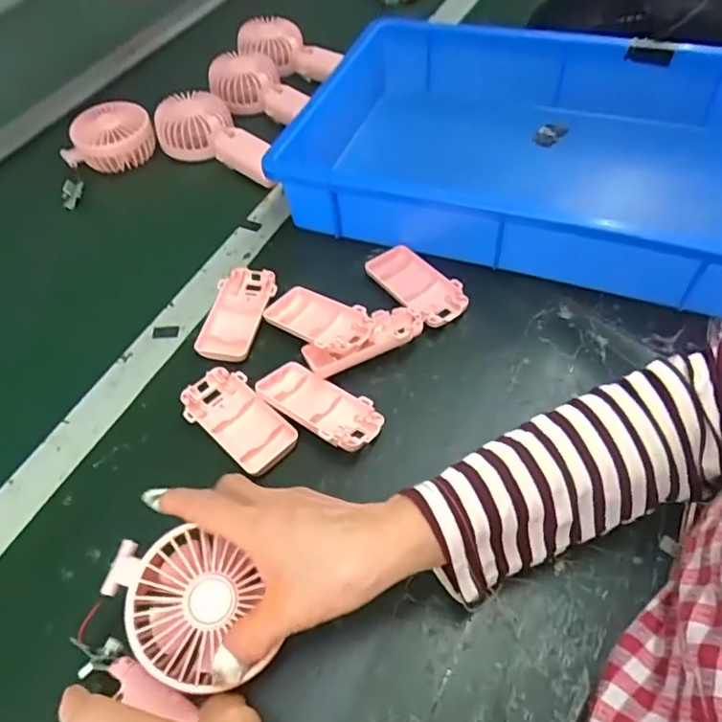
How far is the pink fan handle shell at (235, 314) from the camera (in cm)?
49.6
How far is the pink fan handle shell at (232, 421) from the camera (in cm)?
43.0
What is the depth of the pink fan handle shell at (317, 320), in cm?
47.6
